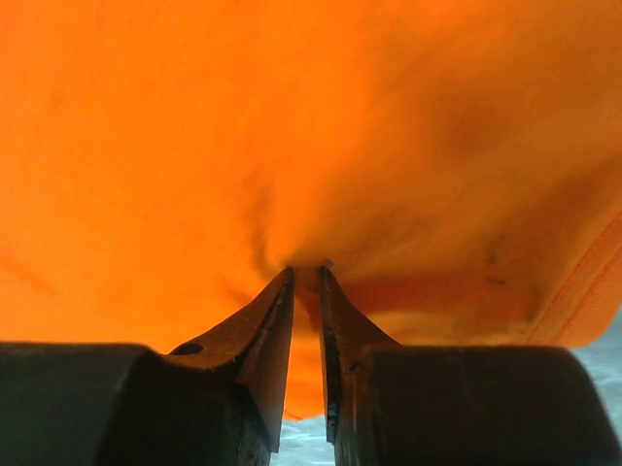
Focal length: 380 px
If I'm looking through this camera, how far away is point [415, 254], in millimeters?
It's about 136 mm away.
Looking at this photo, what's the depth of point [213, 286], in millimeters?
Estimated at 157 mm.
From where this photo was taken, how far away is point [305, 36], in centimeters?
The depth is 9.4 cm.
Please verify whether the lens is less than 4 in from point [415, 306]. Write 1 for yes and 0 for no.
0
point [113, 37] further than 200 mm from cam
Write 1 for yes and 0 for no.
0
